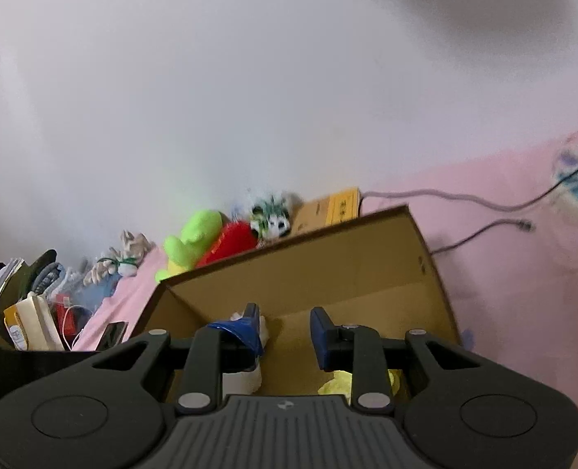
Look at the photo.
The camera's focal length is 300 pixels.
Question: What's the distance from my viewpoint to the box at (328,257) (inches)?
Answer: The range from the camera to the box at (328,257) is 13.1 in.

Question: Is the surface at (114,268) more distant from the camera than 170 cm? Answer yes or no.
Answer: no

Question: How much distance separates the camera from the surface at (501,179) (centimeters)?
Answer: The surface at (501,179) sits 39.8 cm from the camera.

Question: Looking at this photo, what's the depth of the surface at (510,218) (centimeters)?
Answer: Measured from the camera, the surface at (510,218) is 33.6 cm away.

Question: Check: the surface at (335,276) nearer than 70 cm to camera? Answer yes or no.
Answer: yes

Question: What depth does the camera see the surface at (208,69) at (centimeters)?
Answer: The distance between the lens and the surface at (208,69) is 47.0 cm.

